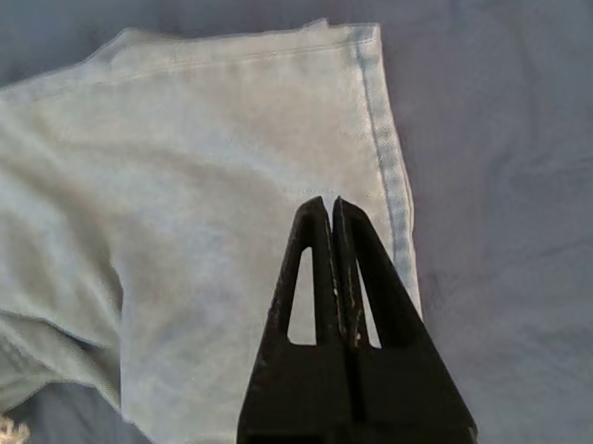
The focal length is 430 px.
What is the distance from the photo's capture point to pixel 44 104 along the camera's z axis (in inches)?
11.99

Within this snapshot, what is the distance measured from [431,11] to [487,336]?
249mm

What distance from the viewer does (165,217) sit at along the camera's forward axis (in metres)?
0.308

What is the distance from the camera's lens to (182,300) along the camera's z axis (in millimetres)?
299

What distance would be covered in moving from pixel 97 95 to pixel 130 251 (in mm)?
114

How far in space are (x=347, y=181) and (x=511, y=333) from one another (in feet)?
0.569

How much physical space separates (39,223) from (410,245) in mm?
264

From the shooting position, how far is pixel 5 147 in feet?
1.003

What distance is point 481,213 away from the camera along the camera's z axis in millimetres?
329

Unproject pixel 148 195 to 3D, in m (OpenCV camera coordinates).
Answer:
(-0.107, -0.019, 0.308)

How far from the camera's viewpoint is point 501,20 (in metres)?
0.314

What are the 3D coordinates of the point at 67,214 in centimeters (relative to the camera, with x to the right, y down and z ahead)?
(-16.3, -0.5, 30.3)

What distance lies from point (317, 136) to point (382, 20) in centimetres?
9.9

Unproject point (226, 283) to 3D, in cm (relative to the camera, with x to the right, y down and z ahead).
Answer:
(-5.1, 4.4, 30.8)

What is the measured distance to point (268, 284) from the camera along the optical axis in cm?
30.5

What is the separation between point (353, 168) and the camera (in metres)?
0.313

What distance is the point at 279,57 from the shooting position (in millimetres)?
304
